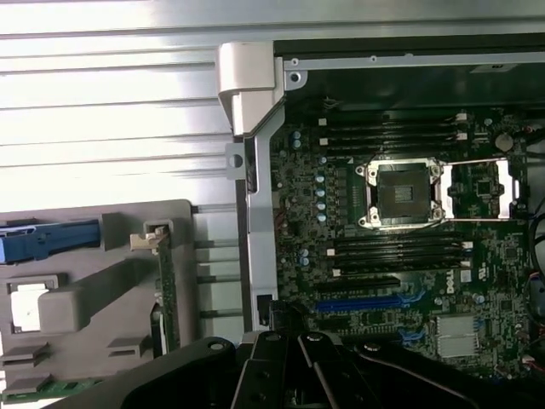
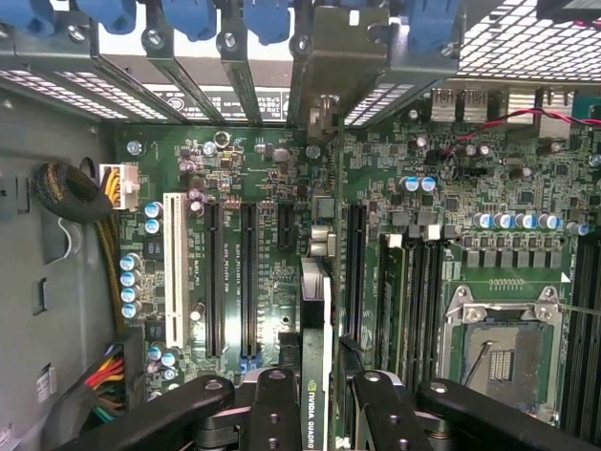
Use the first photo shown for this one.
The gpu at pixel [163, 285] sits 0.297 m from the camera.
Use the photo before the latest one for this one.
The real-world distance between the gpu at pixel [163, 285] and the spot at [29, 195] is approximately 0.206 m.
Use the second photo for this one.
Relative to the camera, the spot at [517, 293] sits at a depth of 0.229 m.
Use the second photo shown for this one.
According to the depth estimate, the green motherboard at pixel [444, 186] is 0.221 m from the camera.
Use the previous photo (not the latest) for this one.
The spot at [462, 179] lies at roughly 0.365 m from the camera.
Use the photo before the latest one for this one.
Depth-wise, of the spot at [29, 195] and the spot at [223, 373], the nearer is the spot at [223, 373].
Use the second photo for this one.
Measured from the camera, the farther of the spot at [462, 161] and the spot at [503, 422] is the spot at [462, 161].
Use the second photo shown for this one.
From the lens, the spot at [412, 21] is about 0.096 m away.
